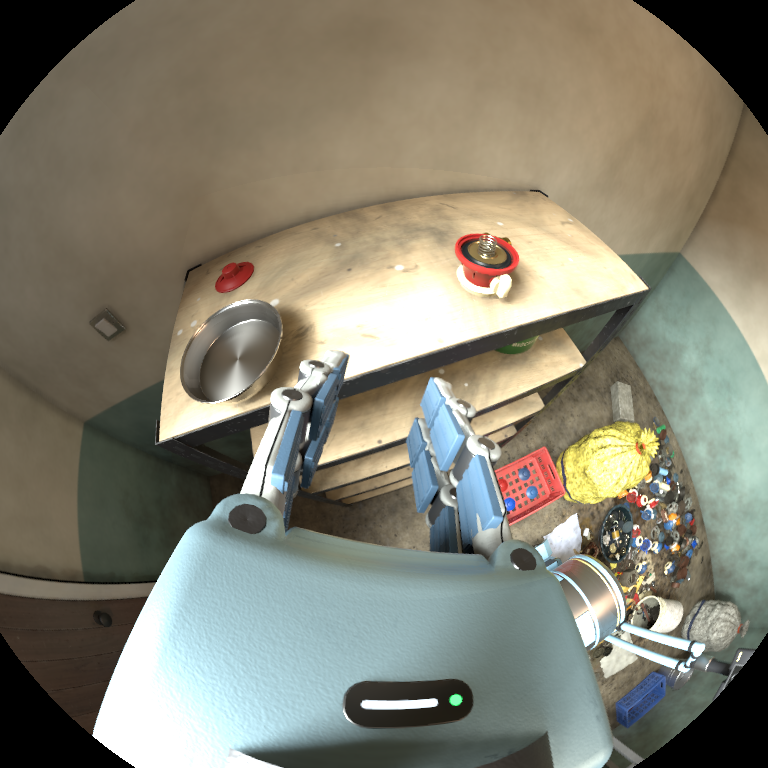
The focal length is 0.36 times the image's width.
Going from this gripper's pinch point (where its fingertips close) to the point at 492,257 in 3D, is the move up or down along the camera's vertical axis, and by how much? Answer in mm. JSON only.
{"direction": "up", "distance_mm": 178}

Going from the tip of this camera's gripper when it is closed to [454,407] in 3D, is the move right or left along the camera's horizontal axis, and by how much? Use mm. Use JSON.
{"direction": "right", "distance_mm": 36}

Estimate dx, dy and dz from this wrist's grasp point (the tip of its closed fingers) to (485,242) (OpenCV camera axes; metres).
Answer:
(0.125, -0.189, 0.140)

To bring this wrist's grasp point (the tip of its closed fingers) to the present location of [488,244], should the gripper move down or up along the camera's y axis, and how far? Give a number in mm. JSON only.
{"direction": "up", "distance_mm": 198}

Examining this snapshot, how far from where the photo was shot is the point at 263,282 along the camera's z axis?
40.1cm

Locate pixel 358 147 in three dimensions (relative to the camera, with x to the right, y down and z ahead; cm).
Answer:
(-4.7, -44.1, 37.9)

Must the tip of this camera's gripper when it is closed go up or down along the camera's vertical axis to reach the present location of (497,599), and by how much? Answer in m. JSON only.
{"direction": "down", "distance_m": 0.024}

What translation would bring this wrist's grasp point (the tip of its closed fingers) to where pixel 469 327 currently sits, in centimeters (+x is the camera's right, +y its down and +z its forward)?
(10.8, -8.7, 17.6)

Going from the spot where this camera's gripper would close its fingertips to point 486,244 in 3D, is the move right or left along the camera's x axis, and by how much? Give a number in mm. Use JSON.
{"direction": "right", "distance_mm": 127}

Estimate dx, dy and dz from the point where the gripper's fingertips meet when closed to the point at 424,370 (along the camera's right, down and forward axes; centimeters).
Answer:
(5.3, -3.5, 19.4)

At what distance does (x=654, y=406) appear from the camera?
1.474m

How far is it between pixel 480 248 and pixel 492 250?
0.015 metres

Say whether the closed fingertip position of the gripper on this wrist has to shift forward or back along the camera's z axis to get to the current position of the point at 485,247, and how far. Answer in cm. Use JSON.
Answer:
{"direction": "forward", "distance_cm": 14.6}

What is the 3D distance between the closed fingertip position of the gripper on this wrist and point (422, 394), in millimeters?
476

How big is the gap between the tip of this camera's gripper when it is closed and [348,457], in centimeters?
44.7

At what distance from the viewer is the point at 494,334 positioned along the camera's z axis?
12.57 inches

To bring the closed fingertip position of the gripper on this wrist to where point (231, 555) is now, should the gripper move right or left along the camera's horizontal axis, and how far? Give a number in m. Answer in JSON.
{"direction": "left", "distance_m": 0.022}

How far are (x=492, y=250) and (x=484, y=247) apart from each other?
11 millimetres

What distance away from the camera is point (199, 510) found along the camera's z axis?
1.289m
